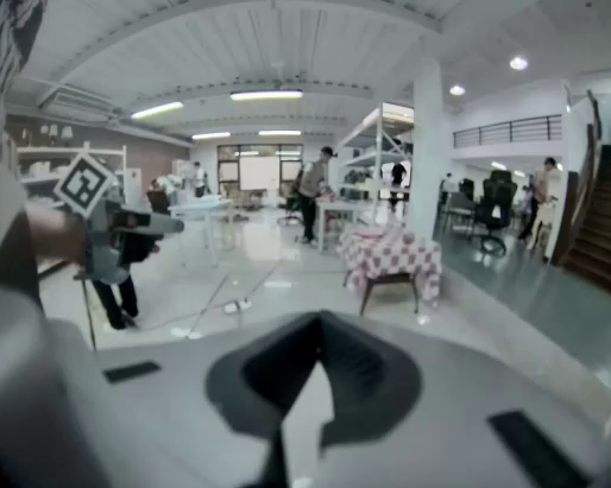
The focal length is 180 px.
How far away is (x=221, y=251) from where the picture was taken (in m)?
2.714

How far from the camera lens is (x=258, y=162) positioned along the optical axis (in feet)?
17.241

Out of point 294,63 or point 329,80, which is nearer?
point 294,63

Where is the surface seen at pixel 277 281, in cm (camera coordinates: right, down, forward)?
(-30.6, 41.7, 194.6)

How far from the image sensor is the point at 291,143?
16.545 feet

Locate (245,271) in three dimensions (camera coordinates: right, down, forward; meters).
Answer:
(-0.732, 0.339, 2.147)

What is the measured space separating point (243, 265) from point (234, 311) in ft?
2.948

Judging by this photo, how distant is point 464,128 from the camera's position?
13.757 ft

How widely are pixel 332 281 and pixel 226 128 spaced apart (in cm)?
530.9

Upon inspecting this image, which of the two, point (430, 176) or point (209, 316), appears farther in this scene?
point (430, 176)

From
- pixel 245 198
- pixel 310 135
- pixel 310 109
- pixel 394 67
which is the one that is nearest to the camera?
pixel 394 67

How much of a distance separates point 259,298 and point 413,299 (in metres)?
1.475

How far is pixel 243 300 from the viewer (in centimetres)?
159.4

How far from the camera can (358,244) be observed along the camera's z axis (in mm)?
1221

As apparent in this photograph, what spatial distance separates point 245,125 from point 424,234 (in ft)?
16.865

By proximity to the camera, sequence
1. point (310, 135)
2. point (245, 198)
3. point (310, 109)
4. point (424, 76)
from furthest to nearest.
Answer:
point (245, 198)
point (310, 135)
point (310, 109)
point (424, 76)

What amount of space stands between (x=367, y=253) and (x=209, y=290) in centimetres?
159.6

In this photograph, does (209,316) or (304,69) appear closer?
(209,316)

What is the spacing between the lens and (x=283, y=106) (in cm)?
354.4

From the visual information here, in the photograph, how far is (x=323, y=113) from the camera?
3.947m

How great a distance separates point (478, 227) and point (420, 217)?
2170mm

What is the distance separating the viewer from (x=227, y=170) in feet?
17.516

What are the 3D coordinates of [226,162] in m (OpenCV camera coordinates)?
(-2.628, -2.618, 5.248)
